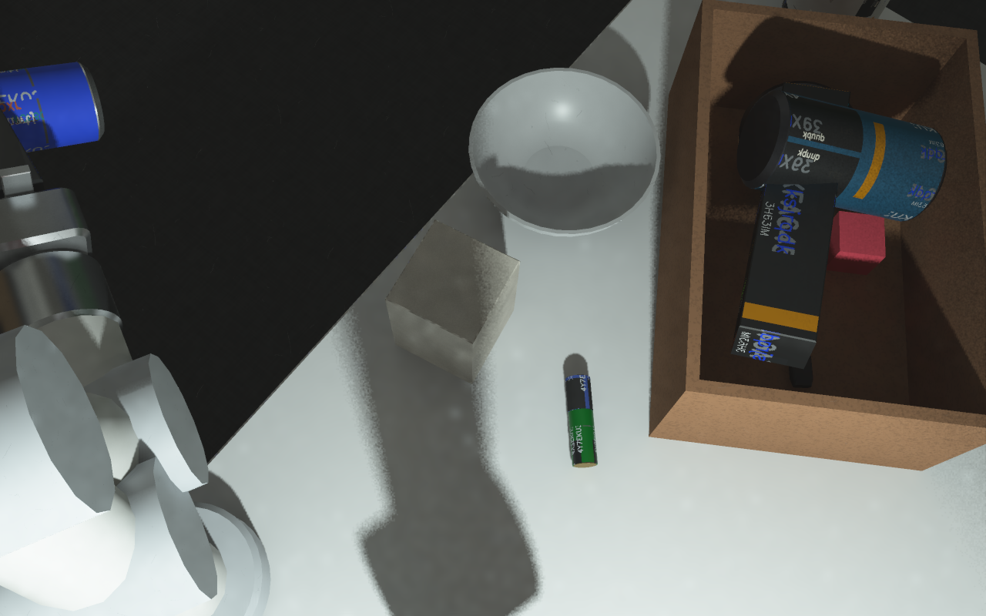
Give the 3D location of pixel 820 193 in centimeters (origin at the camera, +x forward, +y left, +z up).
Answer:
(58.6, -21.3, 7.4)

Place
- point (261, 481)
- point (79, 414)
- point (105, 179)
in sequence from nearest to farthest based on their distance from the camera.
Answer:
point (79, 414) → point (261, 481) → point (105, 179)

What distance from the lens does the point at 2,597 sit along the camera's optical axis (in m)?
0.42

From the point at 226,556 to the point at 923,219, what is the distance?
560 millimetres

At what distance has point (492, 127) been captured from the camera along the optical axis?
0.72 meters

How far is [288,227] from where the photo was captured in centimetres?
148.8

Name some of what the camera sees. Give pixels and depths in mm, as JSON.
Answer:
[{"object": "box", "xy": [453, 300], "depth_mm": 597}, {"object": "can", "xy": [843, 155], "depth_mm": 580}]

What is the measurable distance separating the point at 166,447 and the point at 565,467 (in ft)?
0.95

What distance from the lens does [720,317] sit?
0.69 metres

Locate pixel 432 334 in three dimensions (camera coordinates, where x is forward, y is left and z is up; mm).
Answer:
(613, 41, -18)

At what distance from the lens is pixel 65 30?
5.315ft

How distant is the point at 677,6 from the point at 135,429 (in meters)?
0.59

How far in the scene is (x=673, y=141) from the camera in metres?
0.71

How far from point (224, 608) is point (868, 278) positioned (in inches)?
20.91

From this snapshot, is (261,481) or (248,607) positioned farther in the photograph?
(261,481)

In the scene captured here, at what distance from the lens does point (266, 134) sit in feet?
5.09

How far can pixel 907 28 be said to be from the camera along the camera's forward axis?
0.66 m

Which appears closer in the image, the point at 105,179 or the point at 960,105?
the point at 960,105
